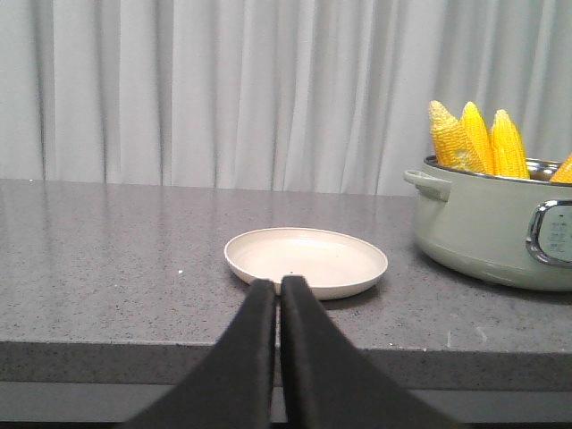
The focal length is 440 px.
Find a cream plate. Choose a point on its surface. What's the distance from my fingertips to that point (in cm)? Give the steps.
Where the fingertips would meet: at (277, 305), depth ≈ 12.0 cm
Cream plate: at (306, 259), depth ≈ 56.4 cm
Forward = object depth - fingertip depth = 56.4 - 12.0 = 44.4 cm
Right of the fingertips ≈ 3.8 cm
Down from the fingertips ≈ 5.2 cm
Total distance = √(forward² + right² + down²) = √(44.4² + 3.8² + 5.2²) = 44.9 cm
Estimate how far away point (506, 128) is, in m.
0.66
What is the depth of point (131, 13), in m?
0.90
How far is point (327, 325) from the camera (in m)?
0.09
